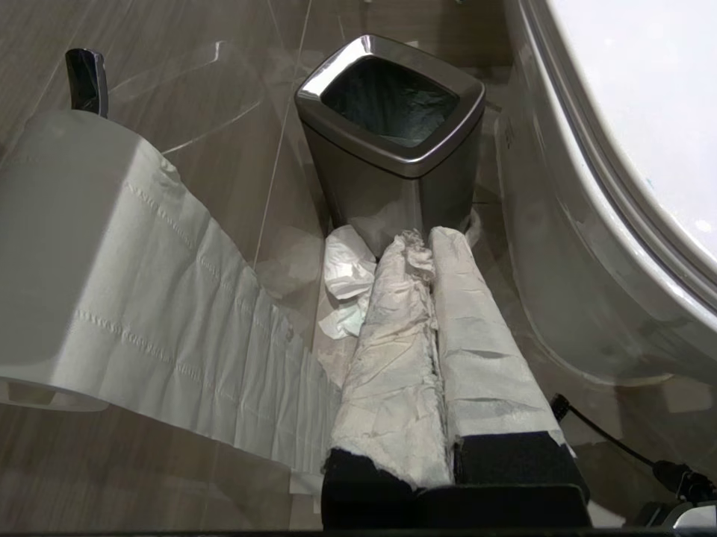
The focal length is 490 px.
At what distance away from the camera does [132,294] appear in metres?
0.190

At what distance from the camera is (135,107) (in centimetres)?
34.2

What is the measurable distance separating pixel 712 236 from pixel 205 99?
0.417 meters

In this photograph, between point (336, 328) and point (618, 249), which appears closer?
point (618, 249)

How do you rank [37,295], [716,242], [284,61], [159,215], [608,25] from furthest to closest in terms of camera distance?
[284,61]
[608,25]
[716,242]
[159,215]
[37,295]

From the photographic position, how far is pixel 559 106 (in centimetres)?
43.1

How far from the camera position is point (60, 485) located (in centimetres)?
28.1

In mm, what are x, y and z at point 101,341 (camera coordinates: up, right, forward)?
(-26, -90, 173)

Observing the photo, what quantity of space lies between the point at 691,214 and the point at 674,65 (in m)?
0.144

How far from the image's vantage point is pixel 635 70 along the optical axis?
0.386 meters

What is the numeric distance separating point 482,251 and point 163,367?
2.353 feet

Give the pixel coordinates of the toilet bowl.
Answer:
(570, 299)

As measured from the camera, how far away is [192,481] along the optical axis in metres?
0.424

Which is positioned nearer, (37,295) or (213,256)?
(37,295)

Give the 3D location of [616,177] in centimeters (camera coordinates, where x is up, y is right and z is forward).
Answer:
(7.0, 19.8, 36.3)

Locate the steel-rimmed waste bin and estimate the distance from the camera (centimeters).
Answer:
[390,150], 58.7 centimeters

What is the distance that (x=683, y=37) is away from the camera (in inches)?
15.53

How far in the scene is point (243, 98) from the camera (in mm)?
526

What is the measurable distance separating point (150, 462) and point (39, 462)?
10.6 centimetres
